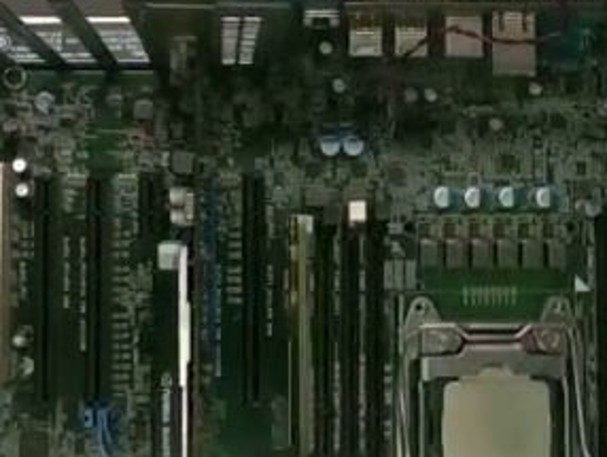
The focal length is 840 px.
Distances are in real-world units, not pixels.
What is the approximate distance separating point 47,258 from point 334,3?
149 mm

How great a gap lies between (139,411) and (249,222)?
8.6cm

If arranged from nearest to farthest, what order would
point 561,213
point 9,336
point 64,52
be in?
1. point 64,52
2. point 9,336
3. point 561,213

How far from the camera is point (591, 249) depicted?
13.93 inches

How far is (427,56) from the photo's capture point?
0.330 m

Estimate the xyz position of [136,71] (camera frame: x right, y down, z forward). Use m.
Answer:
(-0.068, -0.064, 0.335)

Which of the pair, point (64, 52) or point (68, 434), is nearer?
point (64, 52)

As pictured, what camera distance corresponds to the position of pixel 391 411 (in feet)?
1.137

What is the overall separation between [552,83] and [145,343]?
197 mm

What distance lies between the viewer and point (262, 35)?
10.66 inches

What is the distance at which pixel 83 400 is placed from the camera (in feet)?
1.092

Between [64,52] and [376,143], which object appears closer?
[64,52]

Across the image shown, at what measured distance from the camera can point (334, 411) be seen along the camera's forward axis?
0.344m

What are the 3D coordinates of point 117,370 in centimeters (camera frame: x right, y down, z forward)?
(-7.4, 5.6, 33.4)

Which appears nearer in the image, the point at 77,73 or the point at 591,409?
the point at 77,73

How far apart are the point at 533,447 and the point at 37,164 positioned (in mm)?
227

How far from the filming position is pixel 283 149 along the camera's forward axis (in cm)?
34.1

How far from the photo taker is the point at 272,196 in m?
0.341

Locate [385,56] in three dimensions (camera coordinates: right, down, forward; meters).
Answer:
(0.032, -0.069, 0.335)

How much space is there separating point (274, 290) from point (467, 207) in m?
0.084

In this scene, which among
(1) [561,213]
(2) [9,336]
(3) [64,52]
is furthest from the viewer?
(1) [561,213]

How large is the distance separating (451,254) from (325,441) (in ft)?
0.293

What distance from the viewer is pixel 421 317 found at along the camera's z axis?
0.346m
